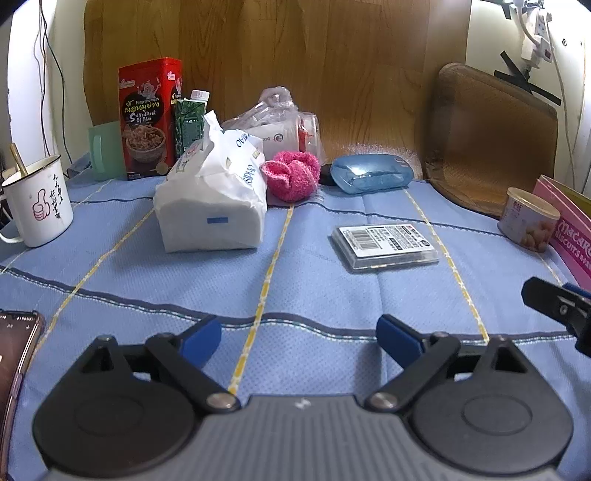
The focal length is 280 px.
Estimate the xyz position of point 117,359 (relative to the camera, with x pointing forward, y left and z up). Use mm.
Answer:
(67, 58, -33)

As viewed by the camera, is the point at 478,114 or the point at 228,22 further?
the point at 478,114

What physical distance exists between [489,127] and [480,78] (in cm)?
9.8

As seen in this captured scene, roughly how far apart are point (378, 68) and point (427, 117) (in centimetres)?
12.6

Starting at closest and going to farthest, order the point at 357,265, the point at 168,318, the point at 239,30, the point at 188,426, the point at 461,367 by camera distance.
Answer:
the point at 188,426 < the point at 461,367 < the point at 168,318 < the point at 357,265 < the point at 239,30

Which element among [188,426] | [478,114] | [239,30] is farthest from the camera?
[478,114]

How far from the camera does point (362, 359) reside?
141 millimetres

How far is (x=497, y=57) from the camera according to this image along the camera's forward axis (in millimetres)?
329

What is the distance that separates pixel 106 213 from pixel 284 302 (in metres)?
0.254

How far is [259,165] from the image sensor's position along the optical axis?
268 millimetres

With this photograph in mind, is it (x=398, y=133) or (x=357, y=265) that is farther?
(x=398, y=133)

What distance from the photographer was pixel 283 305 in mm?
171

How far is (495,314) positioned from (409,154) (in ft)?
1.207

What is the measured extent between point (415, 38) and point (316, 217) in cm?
39.1

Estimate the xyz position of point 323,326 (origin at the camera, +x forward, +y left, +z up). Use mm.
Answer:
(159, -13, -43)

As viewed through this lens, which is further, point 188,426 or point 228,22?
point 228,22

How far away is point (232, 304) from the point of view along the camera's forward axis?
17.0cm

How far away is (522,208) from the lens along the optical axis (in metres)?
0.247

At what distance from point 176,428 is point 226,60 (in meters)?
0.510

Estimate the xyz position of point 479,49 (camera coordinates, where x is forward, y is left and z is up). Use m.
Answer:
(0.328, -0.339, 0.389)

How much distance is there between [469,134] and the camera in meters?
0.397

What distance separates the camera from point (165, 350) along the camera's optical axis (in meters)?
0.077

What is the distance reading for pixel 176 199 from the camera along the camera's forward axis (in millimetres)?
188
